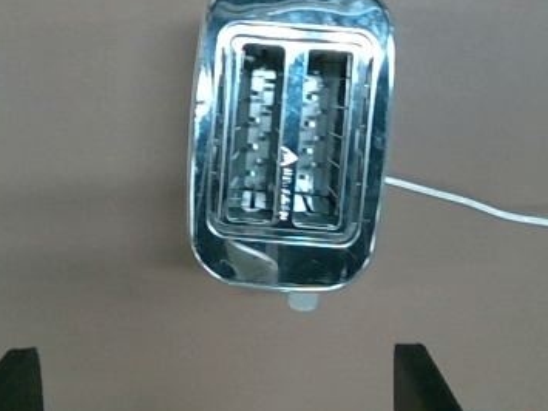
To line the gripper up with the toaster, it needs to move 4.2 centimeters right.
The forward offset of the toaster from the gripper's fingertips along the gripper's axis is 30.8 centimeters.
The gripper's vertical error to the toaster, expressed in its own frame, is 2.6 centimeters up.
